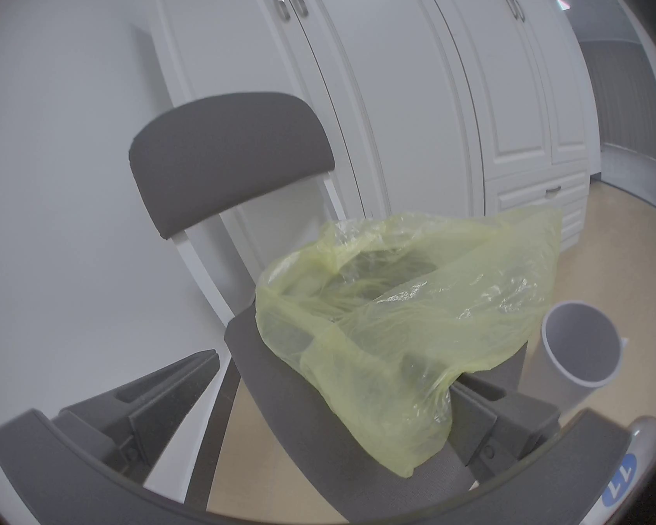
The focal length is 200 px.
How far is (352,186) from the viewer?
519 millimetres

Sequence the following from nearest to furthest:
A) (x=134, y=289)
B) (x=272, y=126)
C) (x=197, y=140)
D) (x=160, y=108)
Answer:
(x=197, y=140)
(x=272, y=126)
(x=134, y=289)
(x=160, y=108)

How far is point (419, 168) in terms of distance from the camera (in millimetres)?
499

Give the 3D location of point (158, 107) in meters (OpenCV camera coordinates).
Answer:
(-0.595, -0.558, 0.452)

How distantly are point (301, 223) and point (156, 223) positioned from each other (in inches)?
14.63

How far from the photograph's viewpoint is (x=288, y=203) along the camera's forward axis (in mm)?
525

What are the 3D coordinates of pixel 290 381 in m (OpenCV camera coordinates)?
(-0.038, 0.127, 0.194)

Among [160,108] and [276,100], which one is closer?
[276,100]

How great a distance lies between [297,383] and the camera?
0.189m

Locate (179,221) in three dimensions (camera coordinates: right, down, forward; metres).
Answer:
(-0.218, -0.060, 0.249)

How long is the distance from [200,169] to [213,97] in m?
0.137

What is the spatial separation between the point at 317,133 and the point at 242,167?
0.628 ft

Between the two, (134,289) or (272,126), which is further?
(134,289)

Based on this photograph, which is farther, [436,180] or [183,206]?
[436,180]

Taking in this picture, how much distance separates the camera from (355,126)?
0.444m

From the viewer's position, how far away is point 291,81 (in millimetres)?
378

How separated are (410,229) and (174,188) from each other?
1.196 ft

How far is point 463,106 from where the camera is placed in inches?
16.16

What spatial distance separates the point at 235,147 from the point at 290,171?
106 millimetres

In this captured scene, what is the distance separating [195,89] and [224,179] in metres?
0.384

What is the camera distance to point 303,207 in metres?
0.531

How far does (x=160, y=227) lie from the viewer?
23.5cm

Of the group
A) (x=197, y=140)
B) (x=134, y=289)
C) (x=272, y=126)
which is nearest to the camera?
(x=197, y=140)
